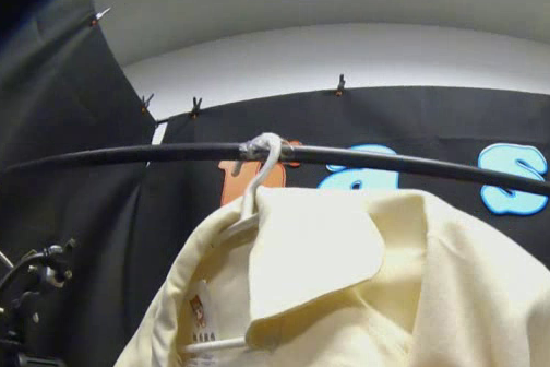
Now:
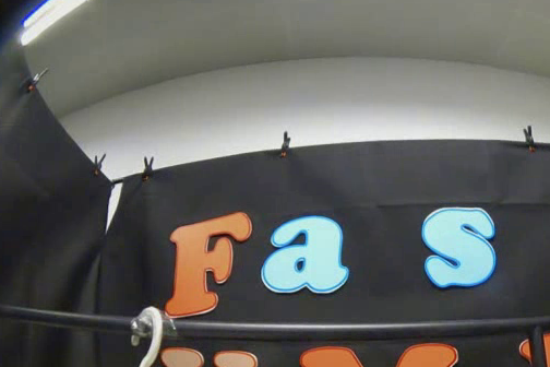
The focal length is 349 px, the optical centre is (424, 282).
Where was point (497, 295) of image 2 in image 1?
[548, 226]
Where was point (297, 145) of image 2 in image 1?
[352, 86]
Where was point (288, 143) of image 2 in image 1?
[344, 84]
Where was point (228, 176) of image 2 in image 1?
[281, 112]
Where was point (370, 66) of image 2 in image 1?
[411, 29]
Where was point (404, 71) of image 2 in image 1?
[445, 35]
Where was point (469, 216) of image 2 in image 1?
[523, 153]
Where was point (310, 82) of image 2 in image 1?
[352, 41]
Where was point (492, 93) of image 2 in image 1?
[531, 60]
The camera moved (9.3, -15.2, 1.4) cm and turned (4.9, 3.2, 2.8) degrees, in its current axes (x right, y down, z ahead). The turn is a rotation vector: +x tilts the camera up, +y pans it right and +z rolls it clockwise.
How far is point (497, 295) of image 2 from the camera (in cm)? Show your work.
Same point in image 1: (548, 226)
Lens distortion: too large to triangulate
Estimated depth ≈ 91.7 cm
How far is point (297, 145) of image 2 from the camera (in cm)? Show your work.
Same point in image 1: (352, 86)
Lens distortion: too large to triangulate
Estimated depth ≈ 113.9 cm
